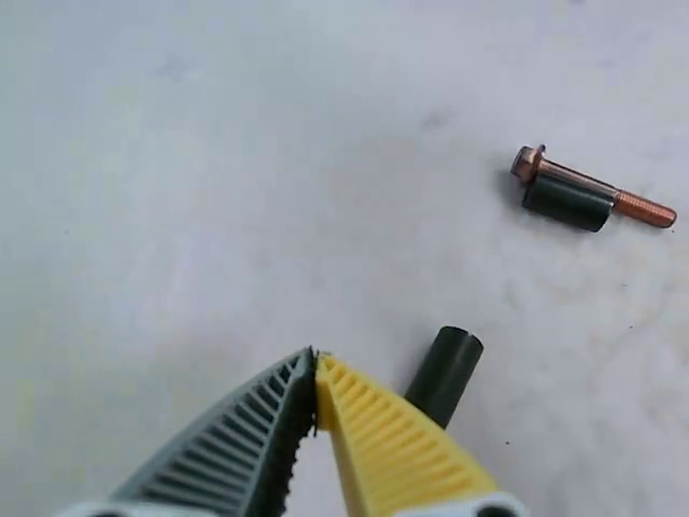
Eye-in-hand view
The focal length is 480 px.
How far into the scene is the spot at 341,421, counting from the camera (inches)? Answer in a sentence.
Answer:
Looking through the camera, the spot at 341,421 is about 4.0 inches away.
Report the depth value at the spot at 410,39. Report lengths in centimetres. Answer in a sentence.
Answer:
The spot at 410,39 sits 26.1 centimetres from the camera.
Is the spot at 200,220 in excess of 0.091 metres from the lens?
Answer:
Yes.
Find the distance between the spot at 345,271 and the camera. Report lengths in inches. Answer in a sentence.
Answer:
The z-distance from the camera to the spot at 345,271 is 7.7 inches.
